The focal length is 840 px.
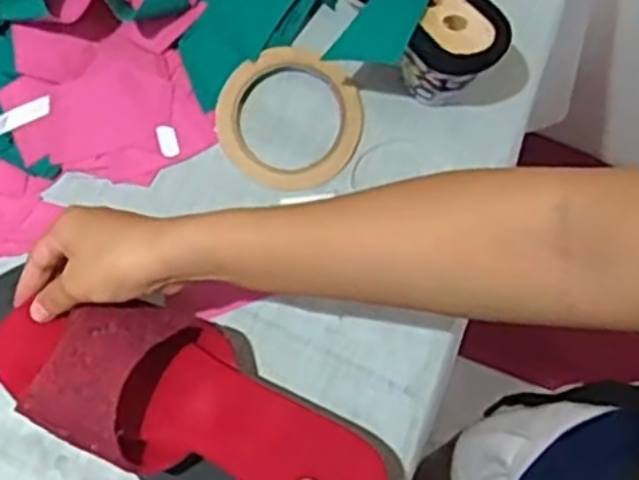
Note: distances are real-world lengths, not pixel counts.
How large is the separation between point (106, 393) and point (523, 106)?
1.170ft

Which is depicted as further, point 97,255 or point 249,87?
point 249,87

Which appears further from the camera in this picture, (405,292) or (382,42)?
(382,42)

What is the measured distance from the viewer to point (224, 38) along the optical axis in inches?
23.56

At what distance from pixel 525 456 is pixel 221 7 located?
1.209ft

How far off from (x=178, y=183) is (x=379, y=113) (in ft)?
0.503

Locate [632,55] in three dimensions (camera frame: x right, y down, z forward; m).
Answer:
(0.405, -0.239, 1.105)

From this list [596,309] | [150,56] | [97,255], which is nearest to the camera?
[596,309]

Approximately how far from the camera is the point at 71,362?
47.5cm

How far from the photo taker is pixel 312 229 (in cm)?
41.9

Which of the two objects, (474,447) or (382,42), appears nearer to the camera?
(382,42)

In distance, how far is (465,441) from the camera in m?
0.648

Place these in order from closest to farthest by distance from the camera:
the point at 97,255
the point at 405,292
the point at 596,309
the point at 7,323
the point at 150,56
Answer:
the point at 596,309 → the point at 405,292 → the point at 97,255 → the point at 7,323 → the point at 150,56

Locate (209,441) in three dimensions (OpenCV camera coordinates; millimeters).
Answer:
(-63, 115, 483)

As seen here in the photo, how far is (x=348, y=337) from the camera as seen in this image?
1.828 ft

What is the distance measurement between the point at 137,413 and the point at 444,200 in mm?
230

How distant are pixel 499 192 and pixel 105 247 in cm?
21.5

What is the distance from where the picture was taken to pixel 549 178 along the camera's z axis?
378 millimetres

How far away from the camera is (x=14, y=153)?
56.2 centimetres

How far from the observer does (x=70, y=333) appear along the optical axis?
18.94 inches

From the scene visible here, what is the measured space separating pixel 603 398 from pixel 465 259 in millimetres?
195

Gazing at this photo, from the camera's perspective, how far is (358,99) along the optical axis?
60.3 centimetres

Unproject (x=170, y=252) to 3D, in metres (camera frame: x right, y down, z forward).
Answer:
(-0.079, 0.007, 0.440)
